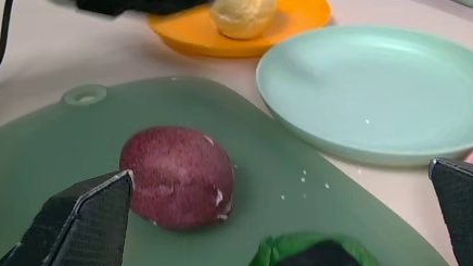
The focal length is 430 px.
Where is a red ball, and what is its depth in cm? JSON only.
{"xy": [183, 178], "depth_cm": 21.3}
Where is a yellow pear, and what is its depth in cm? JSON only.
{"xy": [243, 9], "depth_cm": 40.7}
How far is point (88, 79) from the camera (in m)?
0.383
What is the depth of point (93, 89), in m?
0.367
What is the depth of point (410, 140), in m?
0.294
